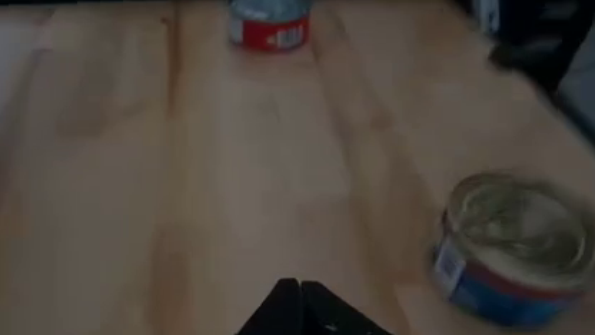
Hey, how wide's the salmon can near x=518, y=251 in m? Leave out the unit.
0.079

Find the distance between the salmon can near x=518, y=251 and the camera. (Unit: m) Leave out the unit.
0.238

